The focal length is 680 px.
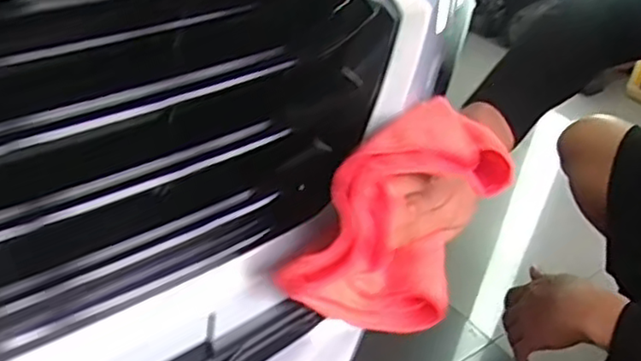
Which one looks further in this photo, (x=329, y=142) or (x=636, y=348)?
(x=636, y=348)

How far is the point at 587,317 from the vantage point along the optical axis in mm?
705

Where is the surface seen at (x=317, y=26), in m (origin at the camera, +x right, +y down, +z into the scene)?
(-0.002, -0.102, 0.451)

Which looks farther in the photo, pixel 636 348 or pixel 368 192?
pixel 636 348

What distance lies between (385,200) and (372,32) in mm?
115

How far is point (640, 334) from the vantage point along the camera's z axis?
2.209 feet

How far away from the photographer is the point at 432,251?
55.7 centimetres

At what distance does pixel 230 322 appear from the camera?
1.529ft

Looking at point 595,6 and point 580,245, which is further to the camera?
point 580,245

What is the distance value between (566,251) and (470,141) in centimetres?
71.7

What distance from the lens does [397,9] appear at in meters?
0.461

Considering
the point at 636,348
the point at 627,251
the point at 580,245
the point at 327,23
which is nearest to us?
the point at 327,23

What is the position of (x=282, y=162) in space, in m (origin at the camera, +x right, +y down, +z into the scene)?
(-0.026, -0.012, 0.463)

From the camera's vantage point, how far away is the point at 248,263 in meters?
0.468

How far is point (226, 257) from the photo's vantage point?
466mm

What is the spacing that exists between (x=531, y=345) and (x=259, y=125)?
504 millimetres

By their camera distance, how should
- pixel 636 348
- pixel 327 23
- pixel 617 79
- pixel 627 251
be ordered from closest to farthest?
pixel 327 23 < pixel 636 348 < pixel 627 251 < pixel 617 79

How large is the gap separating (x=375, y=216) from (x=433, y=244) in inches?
4.59

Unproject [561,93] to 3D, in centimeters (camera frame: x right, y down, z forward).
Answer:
(28.8, -10.4, 81.3)

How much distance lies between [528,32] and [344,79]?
0.431 metres

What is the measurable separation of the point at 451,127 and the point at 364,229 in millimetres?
96

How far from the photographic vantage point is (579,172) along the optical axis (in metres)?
1.020

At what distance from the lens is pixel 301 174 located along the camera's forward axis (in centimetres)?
47.4
